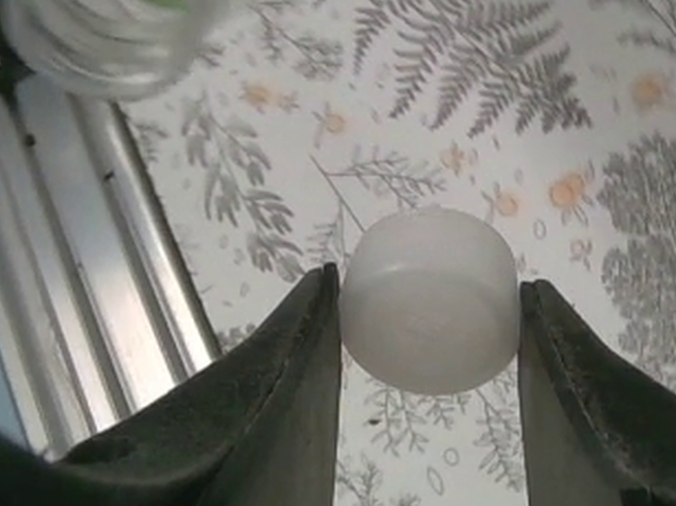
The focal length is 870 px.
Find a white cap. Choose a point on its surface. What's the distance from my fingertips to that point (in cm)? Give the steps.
Where the fingertips would meet: pixel (434, 295), depth ≈ 14.9 cm
White cap: pixel (430, 298), depth ≈ 13.5 cm
Forward = object depth − fingertip depth = 13.5 − 14.9 = -1.4 cm
Right of the fingertips ≈ 0.0 cm
Down from the fingertips ≈ -0.1 cm
Total distance = √(forward² + right² + down²) = √((-1.4)² + 0.0² + (-0.1)²) = 1.4 cm
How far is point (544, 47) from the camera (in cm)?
39.7
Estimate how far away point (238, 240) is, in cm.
39.0
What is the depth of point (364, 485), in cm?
34.8
